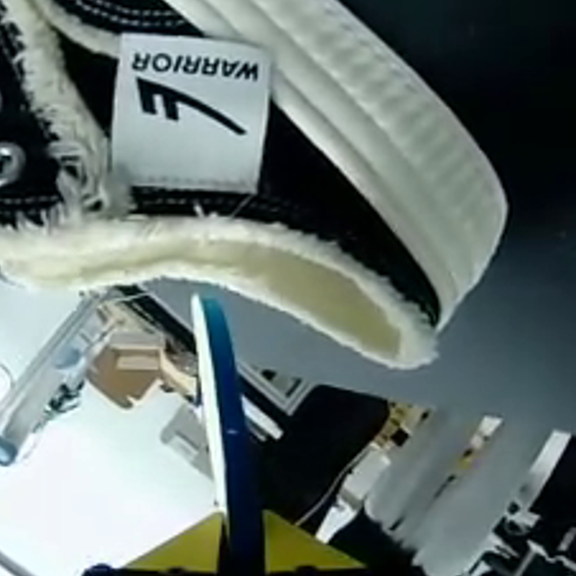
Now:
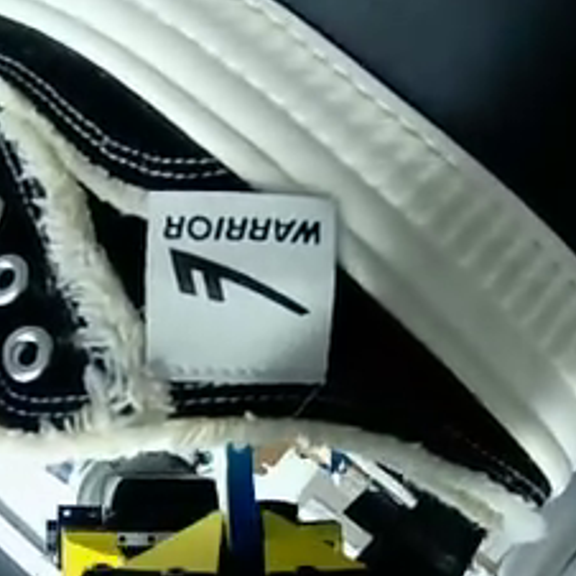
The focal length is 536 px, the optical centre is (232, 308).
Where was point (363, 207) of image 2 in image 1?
[292, 59]
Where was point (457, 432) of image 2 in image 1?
[364, 241]
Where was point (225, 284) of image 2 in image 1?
[180, 106]
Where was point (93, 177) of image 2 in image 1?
[67, 23]
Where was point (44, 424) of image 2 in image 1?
[20, 219]
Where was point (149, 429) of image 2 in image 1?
[116, 221]
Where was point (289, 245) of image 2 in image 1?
[233, 80]
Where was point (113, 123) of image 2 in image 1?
out of view
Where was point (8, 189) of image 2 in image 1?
out of view
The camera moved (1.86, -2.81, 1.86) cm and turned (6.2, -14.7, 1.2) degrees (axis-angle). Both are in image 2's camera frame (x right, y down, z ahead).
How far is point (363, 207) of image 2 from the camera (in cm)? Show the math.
Match in image 1: (292, 59)
Lens distortion: too large to triangulate
Depth by eye ~ 9.6 cm
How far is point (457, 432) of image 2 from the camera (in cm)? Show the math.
Match in image 1: (364, 241)
Lens distortion: too large to triangulate
Depth by eye ~ 9.5 cm
